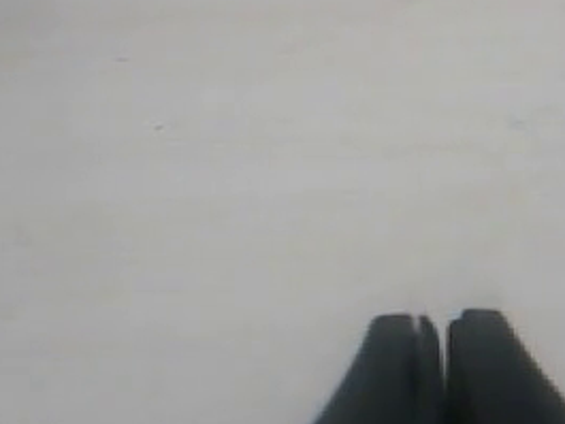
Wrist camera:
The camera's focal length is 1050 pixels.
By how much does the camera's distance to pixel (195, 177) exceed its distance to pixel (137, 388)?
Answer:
8.8 cm.
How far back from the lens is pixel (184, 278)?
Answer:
40.1 cm.
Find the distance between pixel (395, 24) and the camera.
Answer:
53.6 cm.
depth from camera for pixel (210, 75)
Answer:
51.2 cm.
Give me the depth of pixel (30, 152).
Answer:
47.4 cm.
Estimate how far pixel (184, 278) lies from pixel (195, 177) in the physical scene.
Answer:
6.2 cm.
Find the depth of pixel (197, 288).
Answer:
39.6 cm.
